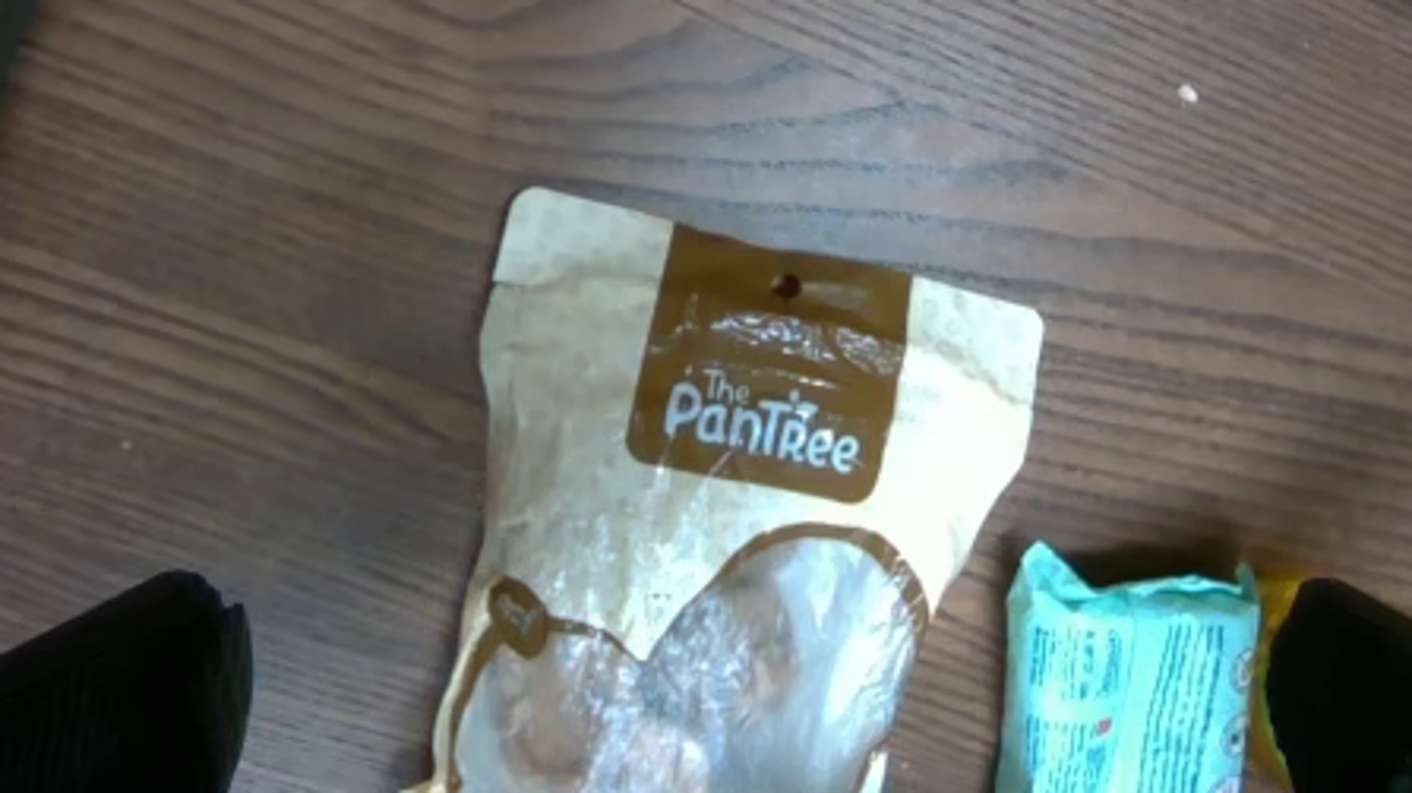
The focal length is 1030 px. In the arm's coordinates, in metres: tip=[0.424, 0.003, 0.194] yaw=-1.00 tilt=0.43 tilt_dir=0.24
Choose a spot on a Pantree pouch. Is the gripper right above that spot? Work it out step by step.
Pantree pouch: pixel (762, 402)
Where the gripper would land: (627, 371)
Offset right in the picture ≈ 0.035 m
Offset up in the picture ≈ -0.008 m
Picture right, in the arm's axes = (cos(yaw), sin(yaw)) = (cos(-1.00), sin(-1.00)) = (0.540, -0.841)
Picture up, in the arm's axes = (-sin(yaw), cos(yaw)) = (0.841, 0.540)
Move = offset right × picture right + offset up × picture up = 0.035 × (0.540, -0.841) + (-0.008) × (0.841, 0.540) = (0.012, -0.034) m
Goal = tip + move = (0.424, 0.003) + (0.012, -0.034) = (0.436, -0.031) m
Length of the move = √(0.012² + (-0.034)²) = 0.036 m
Lined up (within 0.02 m)? 0.036 ≥ 0.02, so no
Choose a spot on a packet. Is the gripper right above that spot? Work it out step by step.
Packet: pixel (1135, 655)
Where the gripper would land: (627, 371)
Offset right in the picture ≈ 0.143 m
Offset up in the picture ≈ -0.083 m
Picture right, in the arm's axes = (cos(yaw), sin(yaw)) = (cos(-1.00), sin(-1.00)) = (0.540, -0.841)
Picture up, in the arm's axes = (-sin(yaw), cos(yaw)) = (0.841, 0.540)
Move = offset right × picture right + offset up × picture up = 0.143 × (0.540, -0.841) + (-0.083) × (0.841, 0.540) = (0.007, -0.165) m
Goal = tip + move = (0.424, 0.003) + (0.007, -0.165) = (0.431, -0.162) m
Length of the move = √(0.007² + (-0.165)²) = 0.165 m
Lined up (within 0.02 m)? 0.165 ≥ 0.02, so no
